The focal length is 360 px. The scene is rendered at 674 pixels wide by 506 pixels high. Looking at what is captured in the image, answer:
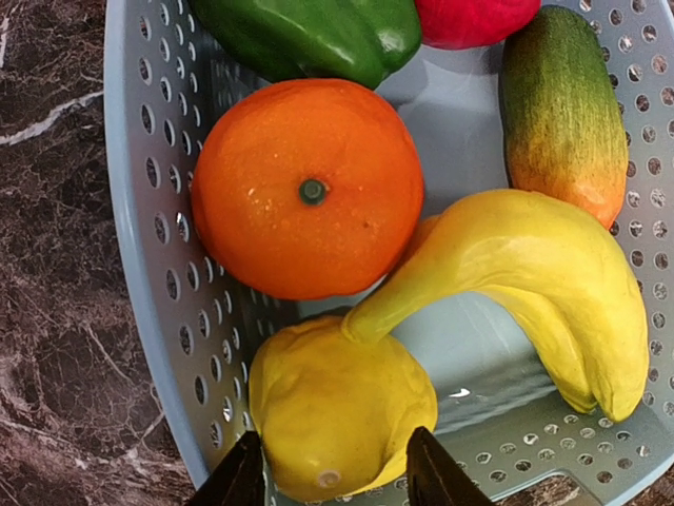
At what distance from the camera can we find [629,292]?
9.9 cm

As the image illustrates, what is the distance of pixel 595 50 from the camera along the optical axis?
109 mm

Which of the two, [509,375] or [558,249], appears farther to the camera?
[509,375]

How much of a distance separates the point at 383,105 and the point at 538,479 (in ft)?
0.571

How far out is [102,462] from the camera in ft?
0.520

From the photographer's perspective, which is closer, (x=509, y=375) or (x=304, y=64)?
(x=304, y=64)

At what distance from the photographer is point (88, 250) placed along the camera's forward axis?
151 mm

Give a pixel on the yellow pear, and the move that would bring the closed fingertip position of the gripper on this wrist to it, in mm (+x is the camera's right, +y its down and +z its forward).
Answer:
[337, 406], offset (0, -13, 0)

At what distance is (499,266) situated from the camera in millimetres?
97

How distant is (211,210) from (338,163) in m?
0.036

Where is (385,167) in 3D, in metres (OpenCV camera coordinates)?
(0.015, -0.023, 0.092)

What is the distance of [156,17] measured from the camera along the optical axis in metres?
0.087

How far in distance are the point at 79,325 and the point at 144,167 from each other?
125mm

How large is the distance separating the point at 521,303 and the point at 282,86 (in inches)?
4.89

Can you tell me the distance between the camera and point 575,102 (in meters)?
0.112

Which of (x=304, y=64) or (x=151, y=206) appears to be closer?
(x=151, y=206)

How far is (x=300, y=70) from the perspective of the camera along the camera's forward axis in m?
0.118

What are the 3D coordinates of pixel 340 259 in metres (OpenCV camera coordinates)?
(0.003, 0.001, 0.094)
